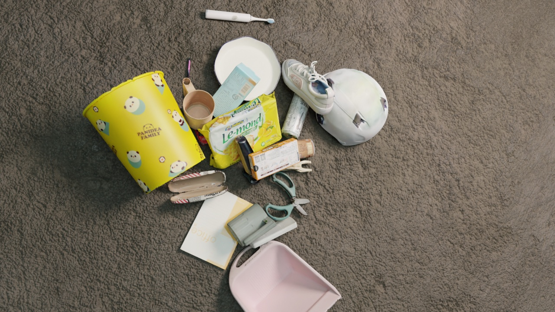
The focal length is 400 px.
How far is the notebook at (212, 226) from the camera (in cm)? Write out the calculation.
Opposite edges: (233, 194), (202, 260)
Real size ≈ 21.2 cm
Apparent size = √((233 - 202)² + (260 - 194)²) = 73 px
Distance from the camera = focal length · real size / apparent size = 400 · 21.2 / 73 = 116.2 cm
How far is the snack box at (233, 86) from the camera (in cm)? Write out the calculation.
Opposite edges: (250, 69), (213, 116)
Real size ≈ 17.4 cm
Apparent size = √((250 - 213)² + (116 - 69)²) = 60 px
Distance from the camera = focal length · real size / apparent size = 400 · 17.4 / 60 = 116.0 cm
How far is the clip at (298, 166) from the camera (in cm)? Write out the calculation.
Opposite edges: (283, 170), (310, 168)
Real size ≈ 8.5 cm
Apparent size = √((310 - 283)² + (170 - 168)²) = 27 px
Distance from the camera = focal length · real size / apparent size = 400 · 8.5 / 27 = 125.9 cm
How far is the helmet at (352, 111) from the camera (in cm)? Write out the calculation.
Opposite edges: (350, 68), (350, 145)
Real size ≈ 24.2 cm
Apparent size = 145 - 68 = 77 px
Distance from the camera = focal length · real size / apparent size = 400 · 24.2 / 77 = 125.7 cm
